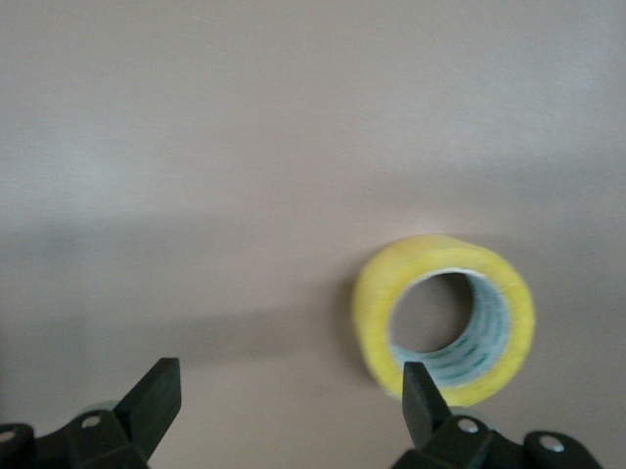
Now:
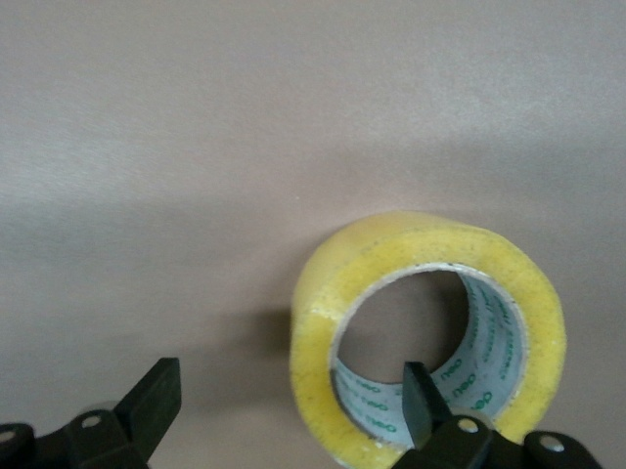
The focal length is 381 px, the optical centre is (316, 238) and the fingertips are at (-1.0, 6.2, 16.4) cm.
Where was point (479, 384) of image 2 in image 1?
[479, 349]
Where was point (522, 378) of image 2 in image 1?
[507, 342]
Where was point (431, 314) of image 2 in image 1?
[447, 301]
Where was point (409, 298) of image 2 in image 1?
[432, 292]
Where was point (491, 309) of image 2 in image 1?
[487, 299]
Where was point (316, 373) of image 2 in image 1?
[376, 349]
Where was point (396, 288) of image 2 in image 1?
[425, 284]
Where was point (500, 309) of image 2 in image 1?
[492, 299]
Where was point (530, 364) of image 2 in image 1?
[512, 333]
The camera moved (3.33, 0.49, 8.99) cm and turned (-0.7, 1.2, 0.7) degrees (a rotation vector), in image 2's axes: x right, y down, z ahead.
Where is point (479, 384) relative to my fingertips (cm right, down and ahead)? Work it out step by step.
In image 1: (479, 349)
Lens distortion: small
With the camera's turn undone = (479, 349) rotated by (0.7, -1.2, -0.7) degrees = (470, 341)
Disparity in y = 341 - 384 = -43 px
Pixels from centre = 341 - 238 = 103 px
Depth = (focal length * move down - pixels from centre * move ahead) / disparity = (381 * 0.49 - 103 * 8.99) / (-43) = (186.69 - 925.97) / (-43) = -739.28 / (-43) = 17.2 cm
Right of the camera ≈ 7.5 cm
Down from the camera ≈ 6.7 cm
From the fingertips = (right, down, depth) - fingertips = (7.5, 6.7, 17.2) - (-1.0, 6.2, 16.4) = (8.5, 0.5, 0.8) cm
Between the fingers? no
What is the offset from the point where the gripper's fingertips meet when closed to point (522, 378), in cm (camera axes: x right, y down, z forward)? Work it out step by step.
In image 1: (507, 342)
Lens distortion: small
With the camera's turn undone = (507, 342) rotated by (0.7, -1.2, -0.7) degrees = (498, 334)
Disparity in y = 334 - 378 = -44 px
Pixels from centre = 334 - 238 = 96 px
Depth = (focal length * move down - pixels from centre * move ahead) / disparity = (381 * 0.49 - 96 * 8.99) / (-44) = (186.69 - 863.04) / (-44) = -676.35 / (-44) = 15.4 cm
Right of the camera ≈ 8.5 cm
Down from the camera ≈ 5.7 cm
From the fingertips = (right, down, depth) - fingertips = (8.5, 5.7, 15.4) - (-1.0, 6.2, 16.4) = (9.5, -0.5, -1.0) cm
Between the fingers? no
